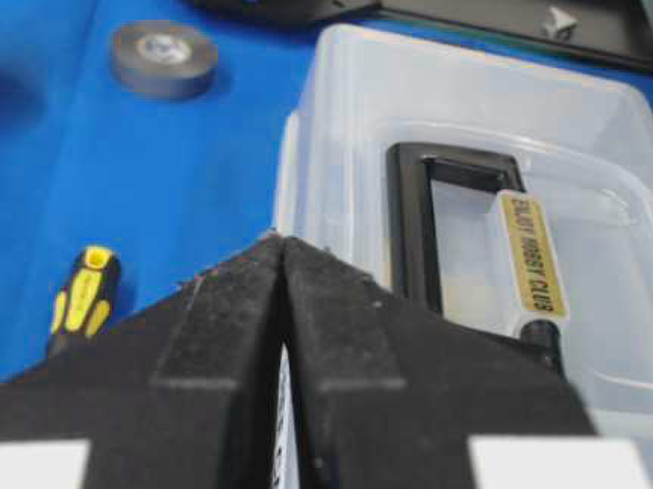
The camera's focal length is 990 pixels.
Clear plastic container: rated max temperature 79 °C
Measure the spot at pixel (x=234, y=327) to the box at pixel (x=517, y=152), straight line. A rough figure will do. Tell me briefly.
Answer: Estimated: 16 inches.
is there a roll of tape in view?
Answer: yes, top left
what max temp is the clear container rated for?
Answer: 79 °C
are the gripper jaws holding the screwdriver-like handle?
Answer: no
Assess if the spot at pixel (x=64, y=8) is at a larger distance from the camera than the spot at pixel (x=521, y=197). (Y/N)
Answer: Y
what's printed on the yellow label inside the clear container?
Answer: ENJOY HOBBY CLUB
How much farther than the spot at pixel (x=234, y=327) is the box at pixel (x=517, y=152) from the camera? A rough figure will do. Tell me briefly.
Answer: It's 15 inches farther away.
